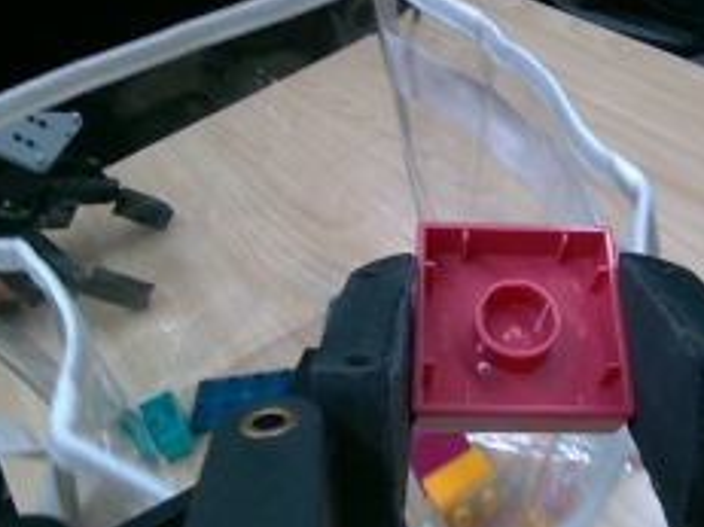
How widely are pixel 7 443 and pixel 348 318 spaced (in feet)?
0.580

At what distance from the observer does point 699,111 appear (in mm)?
500

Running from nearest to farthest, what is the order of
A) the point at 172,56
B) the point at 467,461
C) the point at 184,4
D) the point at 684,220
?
the point at 172,56
the point at 467,461
the point at 684,220
the point at 184,4

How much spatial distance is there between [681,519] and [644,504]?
272mm

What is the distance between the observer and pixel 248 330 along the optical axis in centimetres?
44.7

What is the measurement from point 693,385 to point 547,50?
0.600 m

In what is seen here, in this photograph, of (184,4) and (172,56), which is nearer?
(172,56)

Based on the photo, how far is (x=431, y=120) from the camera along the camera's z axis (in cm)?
35.1

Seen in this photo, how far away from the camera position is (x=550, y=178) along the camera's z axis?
269 mm

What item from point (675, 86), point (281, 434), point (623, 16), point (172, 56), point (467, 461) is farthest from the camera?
point (623, 16)

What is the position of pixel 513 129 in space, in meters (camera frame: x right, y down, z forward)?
(0.073, -0.060, 0.289)

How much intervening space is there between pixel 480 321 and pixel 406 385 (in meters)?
0.015

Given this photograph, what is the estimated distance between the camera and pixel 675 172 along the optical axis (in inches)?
18.09

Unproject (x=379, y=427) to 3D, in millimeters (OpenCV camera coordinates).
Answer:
(3, 18, 73)

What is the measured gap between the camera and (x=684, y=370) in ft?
0.233

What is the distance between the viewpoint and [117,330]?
0.473 m

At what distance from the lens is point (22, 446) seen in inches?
8.63

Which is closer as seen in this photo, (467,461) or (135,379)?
(467,461)

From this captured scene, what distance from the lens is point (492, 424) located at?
9.2 centimetres

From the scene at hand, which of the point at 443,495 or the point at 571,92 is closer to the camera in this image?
the point at 443,495

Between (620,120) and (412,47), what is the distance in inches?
10.84

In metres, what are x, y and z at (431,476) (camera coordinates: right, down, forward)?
(0.038, 0.101, 0.313)

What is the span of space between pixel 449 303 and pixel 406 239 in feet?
1.194
